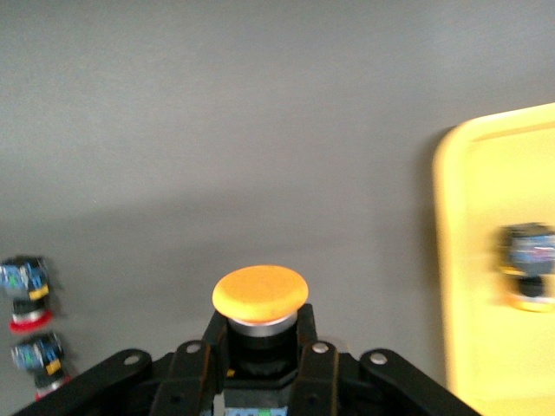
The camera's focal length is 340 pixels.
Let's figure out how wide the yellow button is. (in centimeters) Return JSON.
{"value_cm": 4.0}
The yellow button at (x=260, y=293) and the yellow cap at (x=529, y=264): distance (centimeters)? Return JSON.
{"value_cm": 26.5}
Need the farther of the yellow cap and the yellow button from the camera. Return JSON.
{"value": "yellow cap"}
